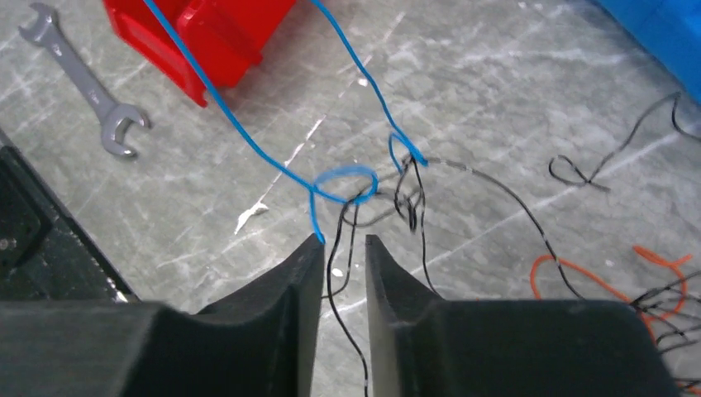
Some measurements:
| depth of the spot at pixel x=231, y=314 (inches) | 2.7 |
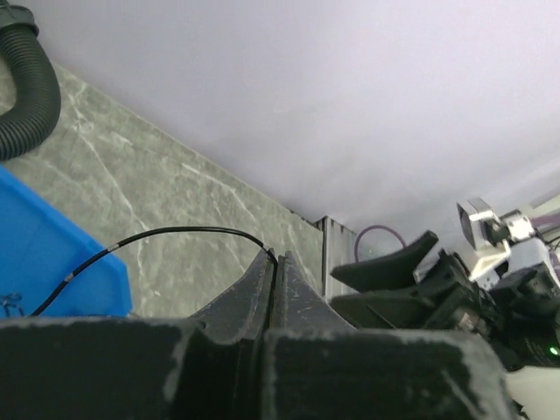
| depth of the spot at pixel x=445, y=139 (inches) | 24.8 |
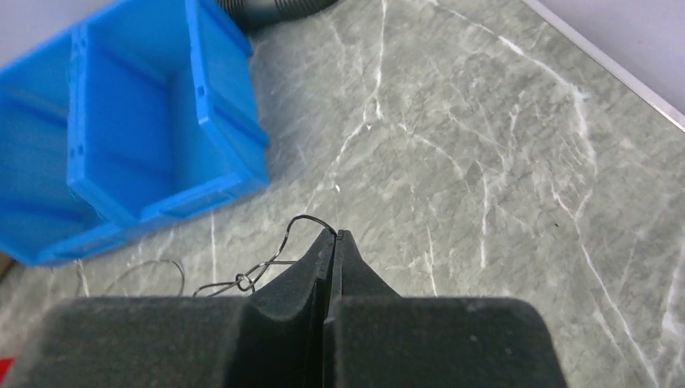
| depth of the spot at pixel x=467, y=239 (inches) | 12.2 |
